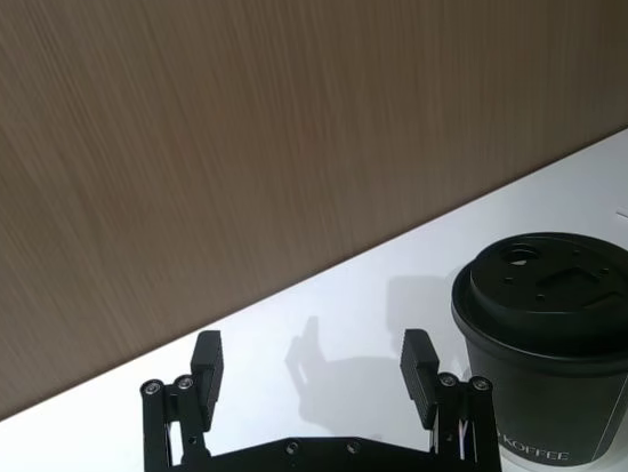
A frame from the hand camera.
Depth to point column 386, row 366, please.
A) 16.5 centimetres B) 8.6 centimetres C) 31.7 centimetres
C

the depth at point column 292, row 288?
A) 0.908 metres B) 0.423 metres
B

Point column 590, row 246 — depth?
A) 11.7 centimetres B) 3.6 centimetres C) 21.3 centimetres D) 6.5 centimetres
C

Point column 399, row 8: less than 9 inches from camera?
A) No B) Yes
A

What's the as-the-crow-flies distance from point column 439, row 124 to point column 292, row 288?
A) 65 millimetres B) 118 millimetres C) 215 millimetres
C

